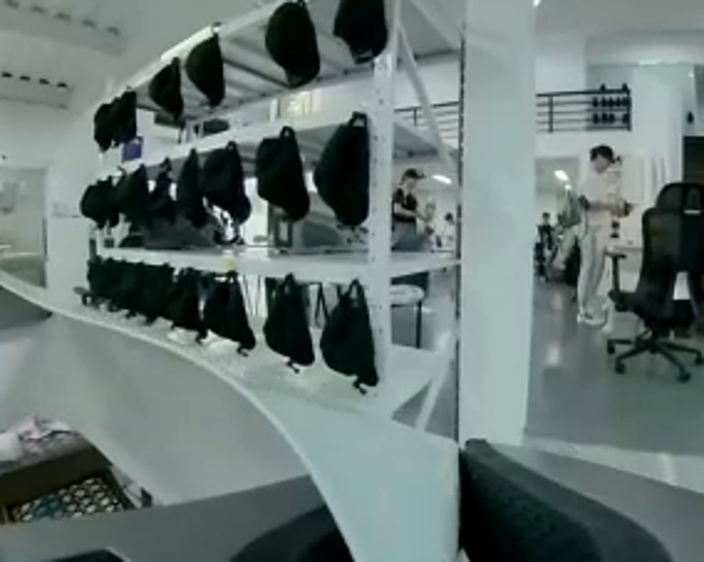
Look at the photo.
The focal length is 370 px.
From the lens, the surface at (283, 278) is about 112.3 cm away.
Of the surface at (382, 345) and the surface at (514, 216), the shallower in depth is the surface at (382, 345).
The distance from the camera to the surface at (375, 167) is 90.4 cm.
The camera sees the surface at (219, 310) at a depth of 122.1 cm.
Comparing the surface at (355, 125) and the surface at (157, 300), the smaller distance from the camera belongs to the surface at (355, 125).
